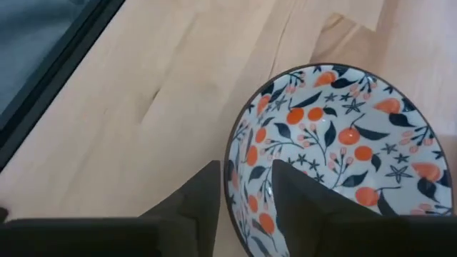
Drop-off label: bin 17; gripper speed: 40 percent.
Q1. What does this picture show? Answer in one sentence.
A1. A round white dish with a dark rim and a pattern of orange fruit and dark leaves sits on a light wooden surface, with dark gripper fingers in front of it.

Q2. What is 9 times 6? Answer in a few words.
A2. It is 54.

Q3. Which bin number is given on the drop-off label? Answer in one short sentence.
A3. The drop-off label gives bin 17.

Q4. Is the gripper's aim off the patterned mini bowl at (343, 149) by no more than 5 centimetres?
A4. Nope

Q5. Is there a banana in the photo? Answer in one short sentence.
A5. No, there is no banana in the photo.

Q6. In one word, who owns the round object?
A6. Unknown.

